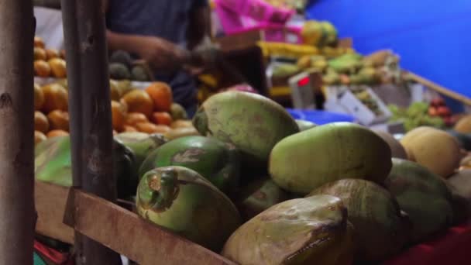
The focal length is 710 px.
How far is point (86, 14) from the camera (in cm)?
120.1
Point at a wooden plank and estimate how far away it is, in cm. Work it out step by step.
Location: (52, 211)
Edge pixels: (44, 182), (60, 240)
Size in pixels = sqrt((60 - 44)**2 + (240 - 182)**2) = 60 px
Real size ~ 11.6 cm
Depth = focal length * real size / size in pixels = 710 * 11.6 / 60 = 137.3 cm
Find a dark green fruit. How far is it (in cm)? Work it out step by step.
Location: (187, 206)
Edge pixels: (140, 180), (234, 230)
Size in pixels = sqrt((234 - 140)**2 + (230 - 180)**2) = 106 px
Real size ~ 18.2 cm
Depth = focal length * real size / size in pixels = 710 * 18.2 / 106 = 121.9 cm
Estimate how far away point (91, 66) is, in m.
1.206
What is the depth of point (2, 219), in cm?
115.4
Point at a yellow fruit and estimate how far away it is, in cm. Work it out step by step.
Location: (433, 149)
Edge pixels: (406, 134), (458, 164)
Size in pixels = sqrt((458 - 406)**2 + (164 - 134)**2) = 60 px
Real size ~ 16.5 cm
Depth = focal length * real size / size in pixels = 710 * 16.5 / 60 = 195.2 cm
